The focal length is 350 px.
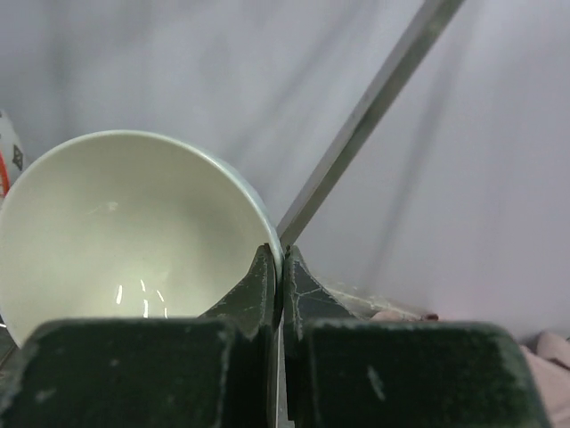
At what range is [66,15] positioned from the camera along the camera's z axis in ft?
0.692

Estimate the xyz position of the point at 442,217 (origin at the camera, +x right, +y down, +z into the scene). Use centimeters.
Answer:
(14.4, 0.2, 31.6)

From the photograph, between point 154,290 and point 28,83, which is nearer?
point 154,290

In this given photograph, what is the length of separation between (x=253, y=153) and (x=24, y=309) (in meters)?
0.174

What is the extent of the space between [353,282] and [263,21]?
252 mm

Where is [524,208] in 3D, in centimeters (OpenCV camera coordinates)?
(22.2, -0.6, 31.9)

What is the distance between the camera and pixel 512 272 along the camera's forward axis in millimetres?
374

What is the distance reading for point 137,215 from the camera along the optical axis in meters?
0.160

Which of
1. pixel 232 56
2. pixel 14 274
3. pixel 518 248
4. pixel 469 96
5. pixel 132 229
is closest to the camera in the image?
pixel 14 274

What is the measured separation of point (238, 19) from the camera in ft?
0.716

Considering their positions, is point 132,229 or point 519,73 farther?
point 519,73

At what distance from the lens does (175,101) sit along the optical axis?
0.242 metres

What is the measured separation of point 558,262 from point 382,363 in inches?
17.46

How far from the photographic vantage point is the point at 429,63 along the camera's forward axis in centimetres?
23.9

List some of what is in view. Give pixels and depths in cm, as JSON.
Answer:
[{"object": "white bowl", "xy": [124, 233], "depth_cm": 16.1}]

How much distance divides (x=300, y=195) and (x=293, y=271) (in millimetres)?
183

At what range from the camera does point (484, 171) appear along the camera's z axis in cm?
29.1

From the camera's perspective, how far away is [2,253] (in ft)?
0.436
